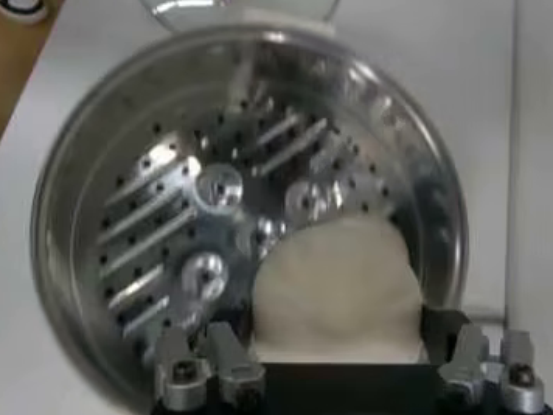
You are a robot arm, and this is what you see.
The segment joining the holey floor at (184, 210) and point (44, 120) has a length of 27.9 centimeters.
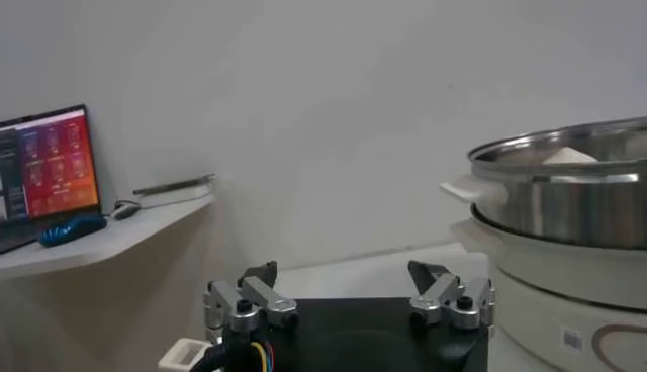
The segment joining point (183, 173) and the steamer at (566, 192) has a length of 69.4 centimeters.
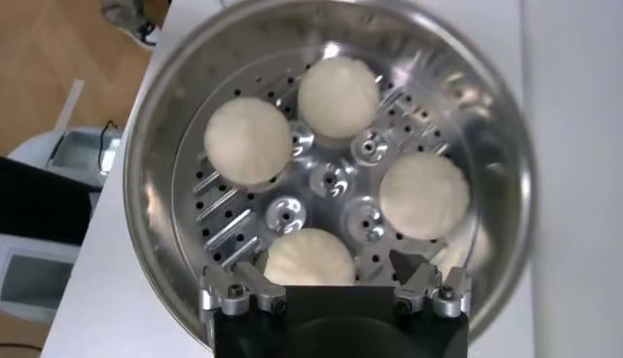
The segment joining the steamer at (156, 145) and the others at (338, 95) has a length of 15.2 centimeters.
